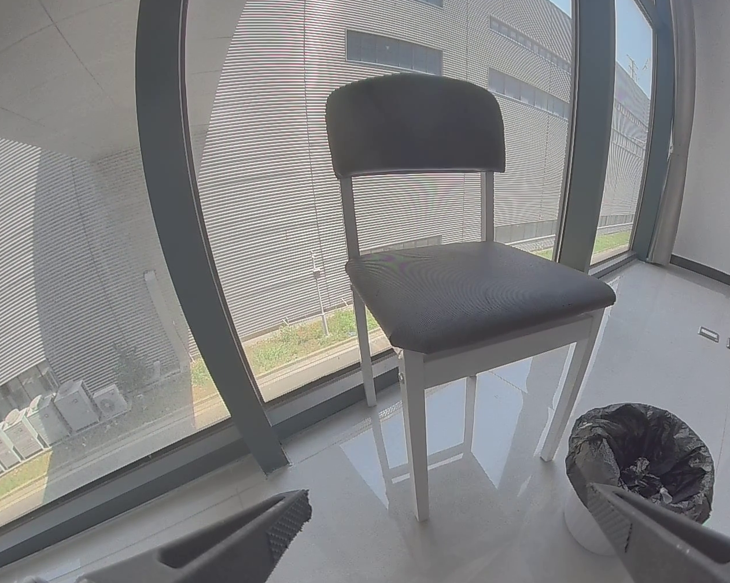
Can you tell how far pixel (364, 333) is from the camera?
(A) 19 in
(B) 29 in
B
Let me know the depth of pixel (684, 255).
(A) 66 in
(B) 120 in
A
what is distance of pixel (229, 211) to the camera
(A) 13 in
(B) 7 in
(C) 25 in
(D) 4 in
C
